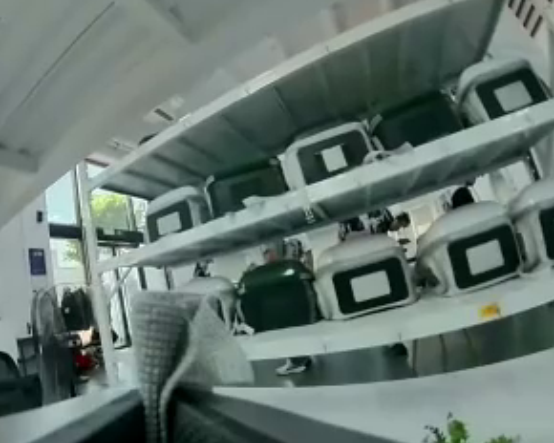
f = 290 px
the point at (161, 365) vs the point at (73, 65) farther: point at (73, 65)
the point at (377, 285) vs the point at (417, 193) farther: point at (417, 193)
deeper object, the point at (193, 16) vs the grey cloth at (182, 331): point at (193, 16)
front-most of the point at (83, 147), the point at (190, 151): point at (190, 151)
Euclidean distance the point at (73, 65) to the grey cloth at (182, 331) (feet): 8
